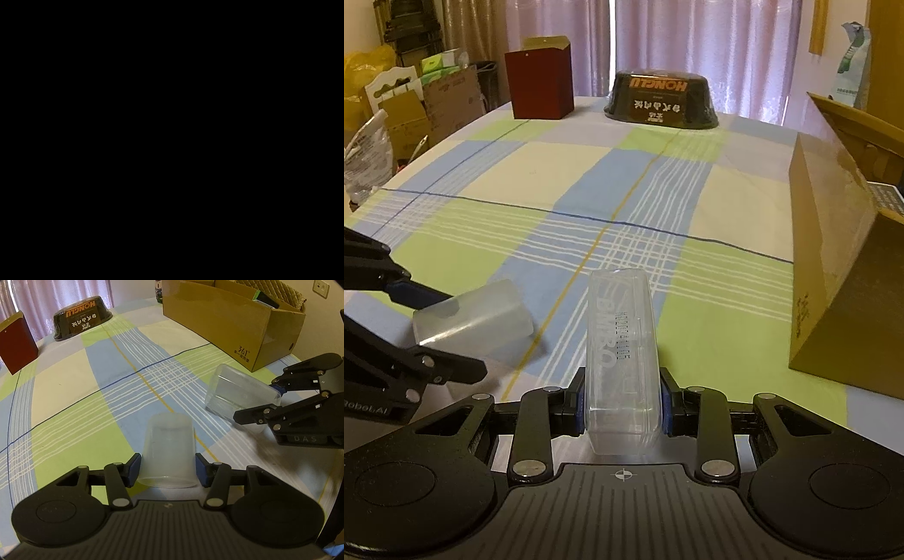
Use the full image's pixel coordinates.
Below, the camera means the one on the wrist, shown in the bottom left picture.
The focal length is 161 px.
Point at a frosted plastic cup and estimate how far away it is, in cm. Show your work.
Pixel: (169, 450)
Edges: (142, 450), (195, 450)
Span in the image = 195 - 142 = 53 px
True span ≈ 4.8 cm
Depth = focal length * true span / span in the image = 161 * 4.8 / 53 = 14.6 cm
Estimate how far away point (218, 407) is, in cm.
18.8
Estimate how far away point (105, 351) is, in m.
0.306
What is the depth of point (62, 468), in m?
0.163
